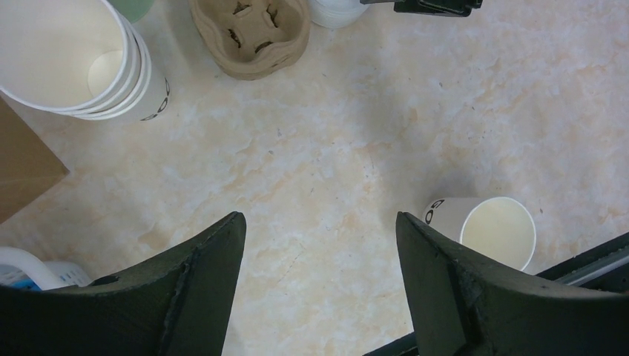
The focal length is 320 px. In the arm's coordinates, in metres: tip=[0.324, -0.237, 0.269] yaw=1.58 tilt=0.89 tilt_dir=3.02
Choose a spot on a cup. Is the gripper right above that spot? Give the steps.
Cup: pixel (488, 224)
Going straight down, the gripper lands at: (285, 195)
Offset right in the picture ≈ 0.240 m
Offset up in the picture ≈ -0.033 m
Picture right, in the arm's axes = (cos(yaw), sin(yaw)) = (cos(1.58), sin(1.58)) = (-0.009, 1.000)
Picture up, in the arm's axes = (-sin(yaw), cos(yaw)) = (-1.000, -0.009)
Move = offset right * picture right + offset up * picture up = 0.240 * (-0.009, 1.000) + (-0.033) * (-1.000, -0.009) = (0.031, 0.240) m
Goal = tip + move = (0.324, -0.237) + (0.031, 0.240) = (0.355, 0.003) m
Length of the move = sqrt(0.031^2 + 0.240^2) = 0.242 m
Lined up (within 0.02 m)? 0.242 >= 0.02, so no
